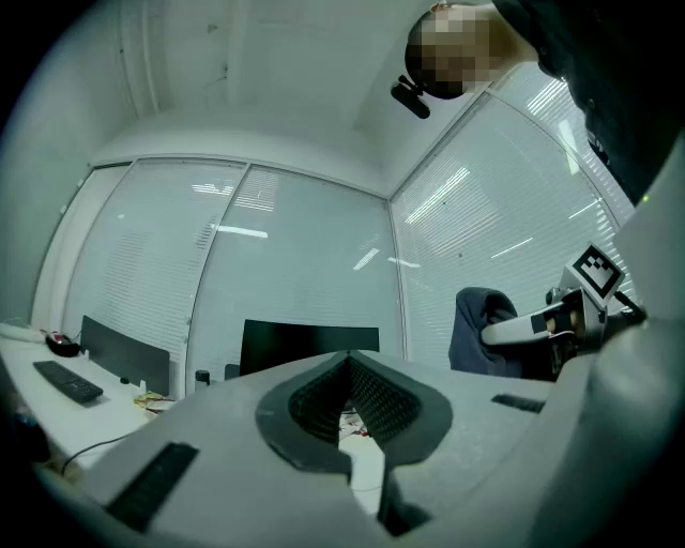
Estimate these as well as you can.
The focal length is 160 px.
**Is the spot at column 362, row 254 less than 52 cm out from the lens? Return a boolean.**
false

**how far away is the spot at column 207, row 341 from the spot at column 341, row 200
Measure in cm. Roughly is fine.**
136 cm

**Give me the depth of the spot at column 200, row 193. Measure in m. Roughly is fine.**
0.87 m

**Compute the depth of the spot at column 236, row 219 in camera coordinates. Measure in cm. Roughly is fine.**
92 cm

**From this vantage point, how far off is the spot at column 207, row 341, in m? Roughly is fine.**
0.65 m

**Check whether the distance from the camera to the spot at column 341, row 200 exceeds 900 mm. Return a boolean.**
true

